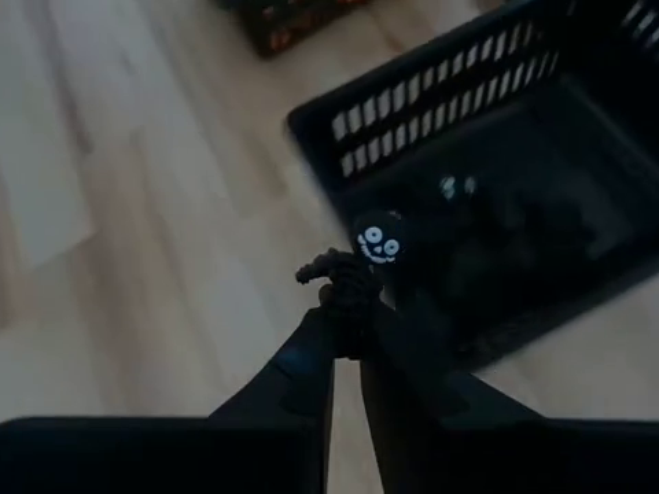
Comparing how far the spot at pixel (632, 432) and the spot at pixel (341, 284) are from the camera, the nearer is the spot at pixel (632, 432).
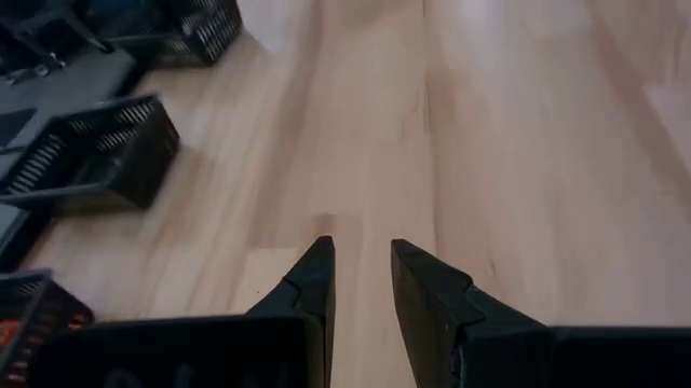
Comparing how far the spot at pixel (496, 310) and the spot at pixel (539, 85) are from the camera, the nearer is the spot at pixel (496, 310).
